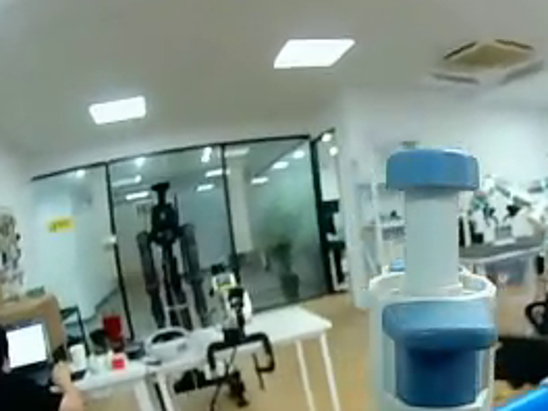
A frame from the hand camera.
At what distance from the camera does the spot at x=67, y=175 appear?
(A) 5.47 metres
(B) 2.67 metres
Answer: (A)
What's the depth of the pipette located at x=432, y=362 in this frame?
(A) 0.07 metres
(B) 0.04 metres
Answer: (A)
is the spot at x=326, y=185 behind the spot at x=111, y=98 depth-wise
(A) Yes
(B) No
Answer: (A)
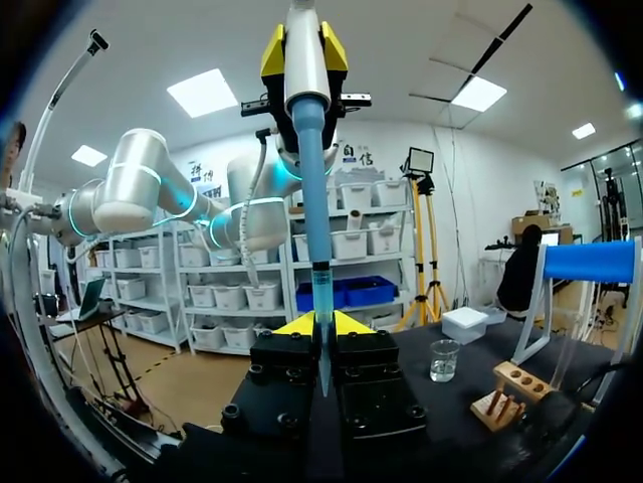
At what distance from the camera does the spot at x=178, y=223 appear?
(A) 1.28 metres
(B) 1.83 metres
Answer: (B)
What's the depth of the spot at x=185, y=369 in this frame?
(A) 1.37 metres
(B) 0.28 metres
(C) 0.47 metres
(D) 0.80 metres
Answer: (A)
